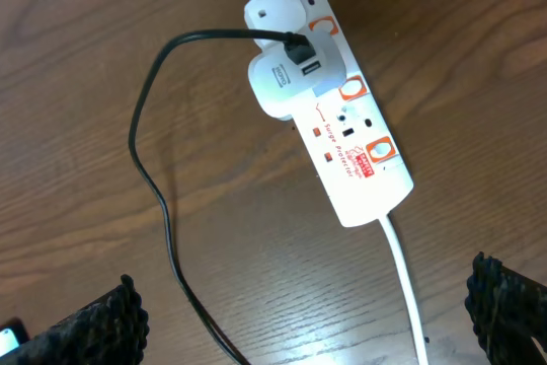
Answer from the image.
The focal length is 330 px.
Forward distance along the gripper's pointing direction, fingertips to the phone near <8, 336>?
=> 0.169m.
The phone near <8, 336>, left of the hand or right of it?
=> Left.
